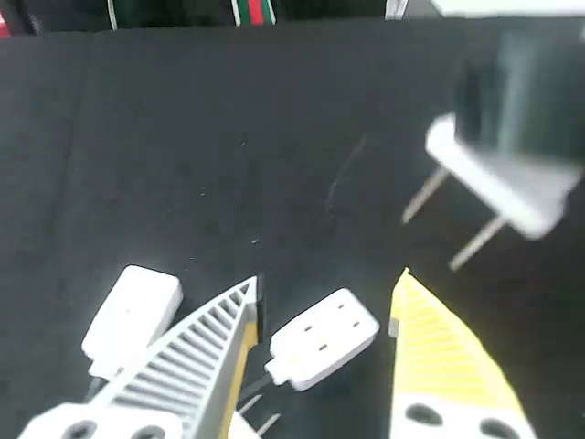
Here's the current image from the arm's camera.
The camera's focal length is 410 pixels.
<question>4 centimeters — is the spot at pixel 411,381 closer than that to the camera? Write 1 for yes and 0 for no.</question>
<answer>0</answer>
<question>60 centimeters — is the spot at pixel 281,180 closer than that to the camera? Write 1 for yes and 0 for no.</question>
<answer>1</answer>
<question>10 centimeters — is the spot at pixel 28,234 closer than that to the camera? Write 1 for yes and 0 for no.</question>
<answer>0</answer>
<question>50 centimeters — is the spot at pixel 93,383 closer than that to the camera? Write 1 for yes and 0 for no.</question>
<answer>1</answer>
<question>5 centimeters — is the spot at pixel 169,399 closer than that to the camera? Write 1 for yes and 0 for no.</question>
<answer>0</answer>
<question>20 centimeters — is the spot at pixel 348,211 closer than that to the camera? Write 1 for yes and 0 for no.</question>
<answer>0</answer>
